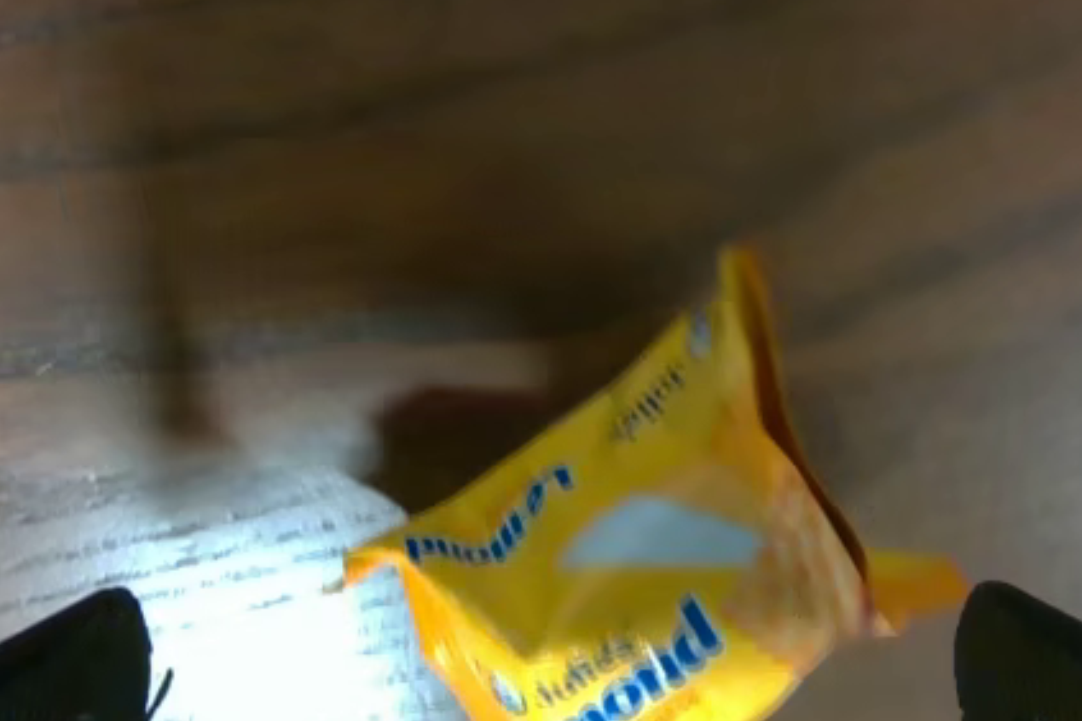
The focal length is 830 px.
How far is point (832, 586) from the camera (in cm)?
10.8
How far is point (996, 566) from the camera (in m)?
0.15
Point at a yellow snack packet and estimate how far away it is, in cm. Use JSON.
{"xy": [640, 573], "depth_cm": 10.2}
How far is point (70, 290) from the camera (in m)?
0.12
